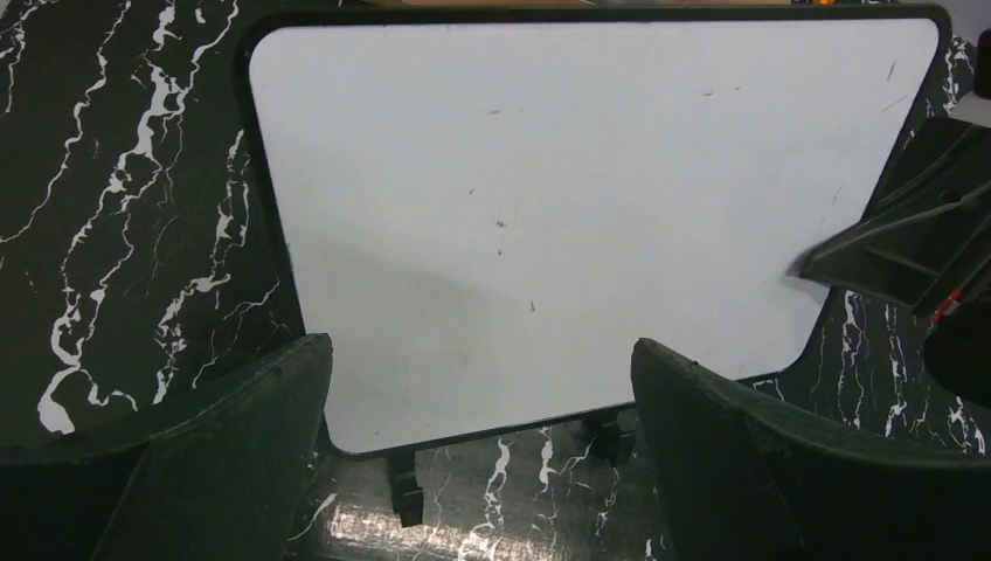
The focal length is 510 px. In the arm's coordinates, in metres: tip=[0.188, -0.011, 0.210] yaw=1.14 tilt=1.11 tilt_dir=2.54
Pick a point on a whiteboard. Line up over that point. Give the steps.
Whiteboard: pixel (562, 186)
Where the gripper would land: (420, 361)
Error right in the image ≈ 0.046 m
Error up in the image ≈ 0.068 m
Image right, in the arm's axes = (cos(yaw), sin(yaw)) = (cos(1.14), sin(1.14)) = (0.418, 0.909)
Image up, in the arm's axes = (-sin(yaw), cos(yaw)) = (-0.909, 0.418)
Move = error right · image right + error up · image up = 0.046 · (0.418, 0.909) + 0.068 · (-0.909, 0.418) = (-0.043, 0.070) m
Goal = tip + move = (0.188, -0.011) + (-0.043, 0.070) = (0.145, 0.059) m
Distance to move = √((-0.043)² + 0.070²) = 0.082 m
Lined up before moving (within 0.02 m)? 0.082 ≥ 0.02, so no
